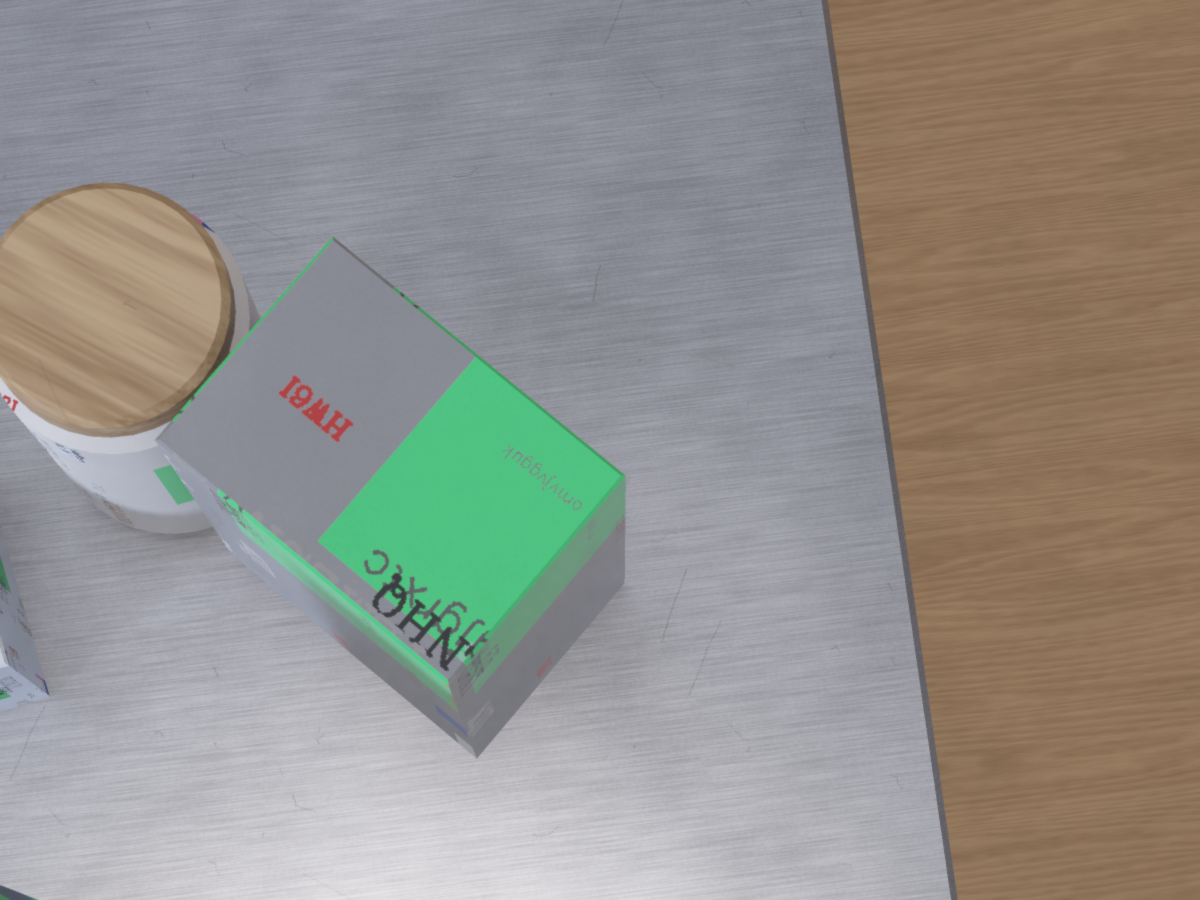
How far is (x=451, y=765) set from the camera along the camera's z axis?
922mm

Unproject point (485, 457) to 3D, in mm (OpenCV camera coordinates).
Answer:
(-26, 2, 777)

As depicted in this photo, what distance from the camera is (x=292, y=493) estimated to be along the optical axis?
776 mm

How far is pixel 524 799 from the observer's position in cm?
92.1

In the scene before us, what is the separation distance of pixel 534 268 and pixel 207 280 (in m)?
0.161

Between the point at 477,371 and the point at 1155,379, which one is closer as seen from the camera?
the point at 477,371

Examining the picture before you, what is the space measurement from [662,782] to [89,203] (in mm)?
229

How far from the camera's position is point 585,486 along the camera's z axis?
2.546ft

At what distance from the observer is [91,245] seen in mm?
808

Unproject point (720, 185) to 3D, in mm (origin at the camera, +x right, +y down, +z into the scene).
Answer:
(33, -73, 953)

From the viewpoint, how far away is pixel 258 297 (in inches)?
37.30

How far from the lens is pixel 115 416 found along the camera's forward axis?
0.800 m

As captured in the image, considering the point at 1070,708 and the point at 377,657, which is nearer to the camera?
the point at 377,657

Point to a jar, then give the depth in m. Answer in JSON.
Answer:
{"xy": [116, 339], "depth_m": 0.803}

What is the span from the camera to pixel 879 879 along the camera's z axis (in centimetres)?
91.6

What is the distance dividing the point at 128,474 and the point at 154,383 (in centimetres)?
4.9

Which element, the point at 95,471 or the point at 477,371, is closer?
the point at 477,371

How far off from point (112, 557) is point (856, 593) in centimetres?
20.1
